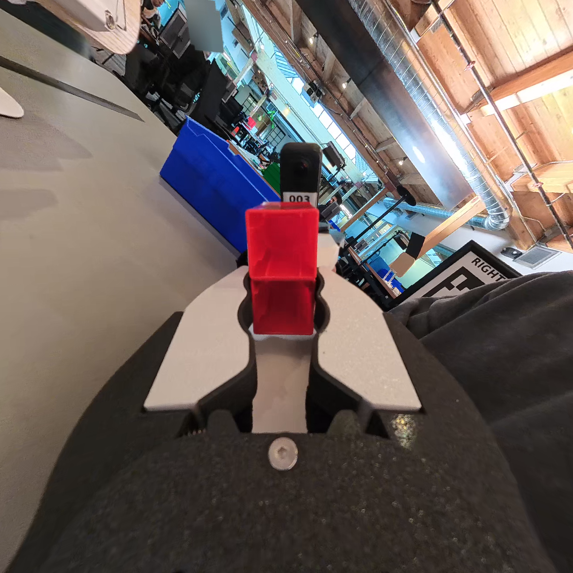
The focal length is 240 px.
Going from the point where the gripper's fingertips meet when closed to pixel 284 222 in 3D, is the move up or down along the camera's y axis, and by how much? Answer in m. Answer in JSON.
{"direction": "up", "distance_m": 0.018}

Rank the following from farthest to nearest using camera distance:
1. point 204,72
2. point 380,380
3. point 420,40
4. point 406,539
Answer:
point 420,40, point 204,72, point 380,380, point 406,539

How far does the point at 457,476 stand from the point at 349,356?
34mm

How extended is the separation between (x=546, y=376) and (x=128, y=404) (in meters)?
0.371

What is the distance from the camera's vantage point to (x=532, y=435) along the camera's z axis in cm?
22.1

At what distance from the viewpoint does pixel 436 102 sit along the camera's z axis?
3.028 m

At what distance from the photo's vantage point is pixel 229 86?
3438 millimetres

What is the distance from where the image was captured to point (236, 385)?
0.068 meters

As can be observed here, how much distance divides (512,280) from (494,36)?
13.083ft

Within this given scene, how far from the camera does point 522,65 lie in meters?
2.613

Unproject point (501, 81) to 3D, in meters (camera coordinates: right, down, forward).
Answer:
(2.596, -2.477, 2.898)

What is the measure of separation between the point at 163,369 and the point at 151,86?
13.397 ft

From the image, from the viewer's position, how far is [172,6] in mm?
3641

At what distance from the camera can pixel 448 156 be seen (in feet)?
12.030

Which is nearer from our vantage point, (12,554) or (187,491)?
(187,491)

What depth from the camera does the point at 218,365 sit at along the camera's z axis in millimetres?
72

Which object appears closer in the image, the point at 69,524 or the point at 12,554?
the point at 69,524

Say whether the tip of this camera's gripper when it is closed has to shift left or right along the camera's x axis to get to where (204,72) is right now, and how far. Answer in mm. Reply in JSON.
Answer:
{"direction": "left", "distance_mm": 943}

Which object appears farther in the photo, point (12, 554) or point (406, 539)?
point (12, 554)

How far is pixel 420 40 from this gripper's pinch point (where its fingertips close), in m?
4.591

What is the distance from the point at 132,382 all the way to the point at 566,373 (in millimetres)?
376

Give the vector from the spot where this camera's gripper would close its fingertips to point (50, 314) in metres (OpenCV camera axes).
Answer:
(-0.144, 0.027, 0.004)

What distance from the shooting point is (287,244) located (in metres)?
0.106

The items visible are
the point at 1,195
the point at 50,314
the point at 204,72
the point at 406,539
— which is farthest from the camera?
the point at 204,72

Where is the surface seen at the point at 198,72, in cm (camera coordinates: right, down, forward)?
(-100.9, -244.3, 274.2)

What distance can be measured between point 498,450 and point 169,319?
100 mm

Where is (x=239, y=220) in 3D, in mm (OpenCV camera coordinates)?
(-82, -115, 417)
